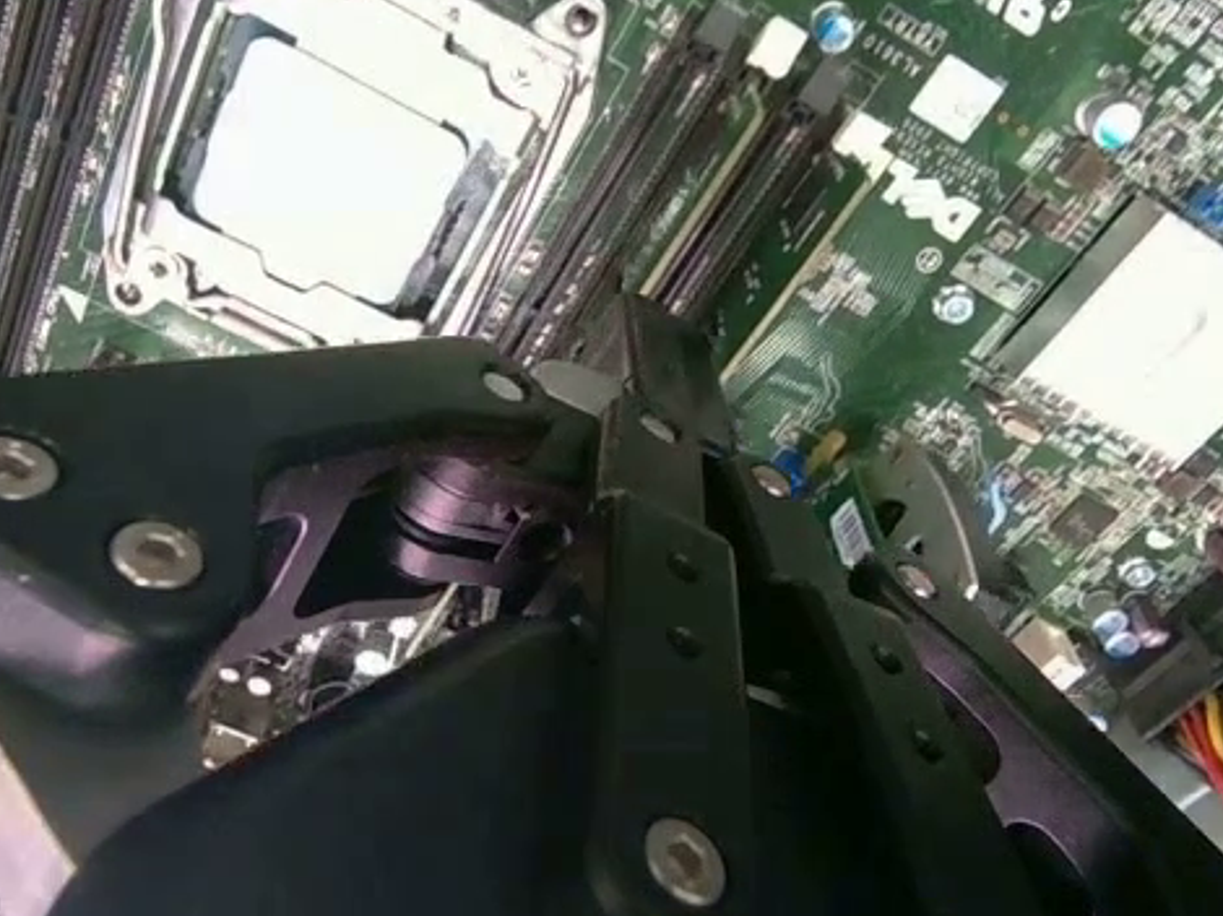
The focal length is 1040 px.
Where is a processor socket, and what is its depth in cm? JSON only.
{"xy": [349, 139], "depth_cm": 18.9}
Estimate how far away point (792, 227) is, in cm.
18.2
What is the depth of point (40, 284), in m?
0.211
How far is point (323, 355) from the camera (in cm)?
10.6
